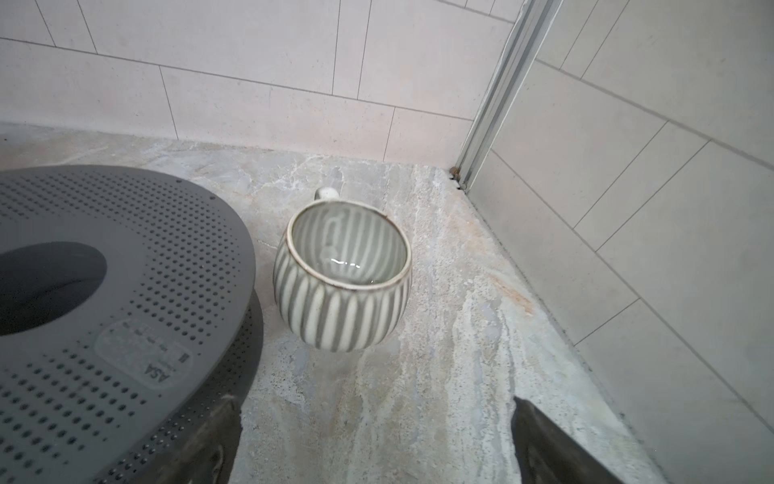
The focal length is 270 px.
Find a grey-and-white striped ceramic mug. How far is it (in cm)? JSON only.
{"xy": [341, 288], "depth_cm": 15.5}
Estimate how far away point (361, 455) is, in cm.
16.9
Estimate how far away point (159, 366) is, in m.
0.12
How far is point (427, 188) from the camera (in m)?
0.41
